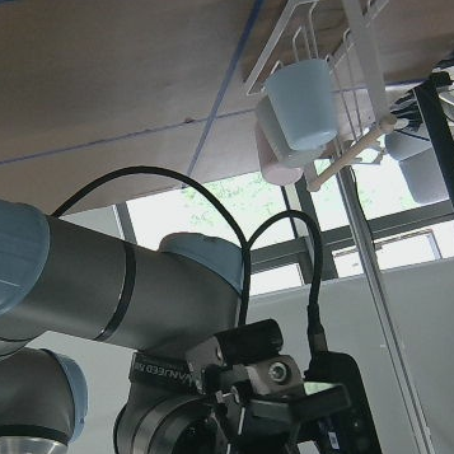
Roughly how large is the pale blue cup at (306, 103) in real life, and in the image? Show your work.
Real size ≈ 9.4 cm
Edges: (291, 65), (323, 144)
Apparent size = √((323 - 291)² + (144 - 65)²) = 85 px
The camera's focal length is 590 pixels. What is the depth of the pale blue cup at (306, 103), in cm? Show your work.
Distance from the camera = focal length × real size / apparent size = 590 × 9.4 / 85 = 65.2 cm
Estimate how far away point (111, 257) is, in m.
0.401
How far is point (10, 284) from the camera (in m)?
0.363
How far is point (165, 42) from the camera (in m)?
0.690
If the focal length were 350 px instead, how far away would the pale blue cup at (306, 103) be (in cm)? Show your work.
Distance from the camera = focal length × real size / apparent size = 350 × 9.4 / 85 = 38.7 cm
